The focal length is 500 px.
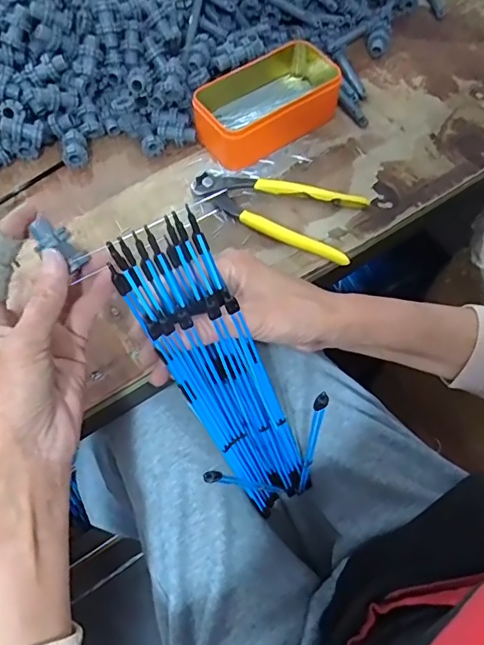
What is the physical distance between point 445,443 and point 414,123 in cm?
44.0

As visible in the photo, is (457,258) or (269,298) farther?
(457,258)

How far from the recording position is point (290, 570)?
1.456 ft

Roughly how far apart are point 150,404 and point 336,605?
0.232 metres

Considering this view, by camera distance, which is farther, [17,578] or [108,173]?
[108,173]

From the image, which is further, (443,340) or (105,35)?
(105,35)

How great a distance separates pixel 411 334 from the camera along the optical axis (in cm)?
34.9

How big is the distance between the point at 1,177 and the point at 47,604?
39.0 cm

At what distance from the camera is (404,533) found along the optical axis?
0.453 m

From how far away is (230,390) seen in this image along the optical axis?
388 mm

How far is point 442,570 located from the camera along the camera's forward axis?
1.433 ft

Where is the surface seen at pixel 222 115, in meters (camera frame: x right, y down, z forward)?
(-0.020, -0.213, 0.518)

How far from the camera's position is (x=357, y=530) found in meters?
0.451

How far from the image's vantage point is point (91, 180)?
49.6 cm

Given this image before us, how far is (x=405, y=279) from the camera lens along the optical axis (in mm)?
1071

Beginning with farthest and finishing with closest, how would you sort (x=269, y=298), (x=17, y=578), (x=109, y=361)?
1. (x=109, y=361)
2. (x=269, y=298)
3. (x=17, y=578)

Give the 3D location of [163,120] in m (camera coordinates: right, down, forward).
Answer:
(-0.079, -0.203, 0.506)

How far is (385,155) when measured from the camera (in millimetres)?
503

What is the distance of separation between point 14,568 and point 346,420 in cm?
29.3

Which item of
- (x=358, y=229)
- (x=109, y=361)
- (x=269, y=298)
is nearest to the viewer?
(x=269, y=298)

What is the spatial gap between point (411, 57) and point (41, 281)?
1.594 feet

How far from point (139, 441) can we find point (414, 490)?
0.246 meters

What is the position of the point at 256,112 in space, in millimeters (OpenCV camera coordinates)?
(16, -226, 540)
